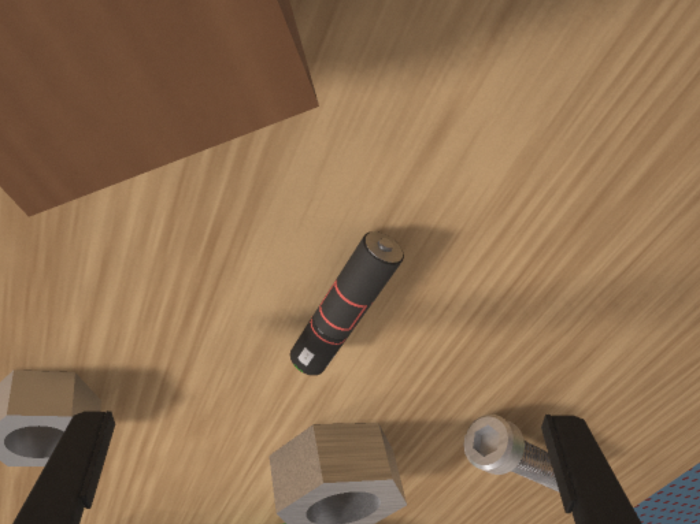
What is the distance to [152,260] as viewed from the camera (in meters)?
0.152

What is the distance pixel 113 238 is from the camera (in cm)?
14.5

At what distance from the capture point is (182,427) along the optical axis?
205 mm

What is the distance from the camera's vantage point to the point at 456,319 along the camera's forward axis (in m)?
0.190

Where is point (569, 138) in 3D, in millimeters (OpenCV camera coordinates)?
(47, -26, 150)

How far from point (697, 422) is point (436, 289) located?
0.505ft

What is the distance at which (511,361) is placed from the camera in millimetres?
212

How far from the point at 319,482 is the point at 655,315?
11.2cm

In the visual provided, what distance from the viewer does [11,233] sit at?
0.455 ft

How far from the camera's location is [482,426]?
23.0 cm

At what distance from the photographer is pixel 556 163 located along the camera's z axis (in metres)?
0.155

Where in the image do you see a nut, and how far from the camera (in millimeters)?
(29,408), 164 millimeters

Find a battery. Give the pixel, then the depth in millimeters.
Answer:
[347, 301], 161 millimeters

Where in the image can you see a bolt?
[506,450]

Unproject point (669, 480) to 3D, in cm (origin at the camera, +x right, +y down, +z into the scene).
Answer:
(14.2, 9.8, 31.1)

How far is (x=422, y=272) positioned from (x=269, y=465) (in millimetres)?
101
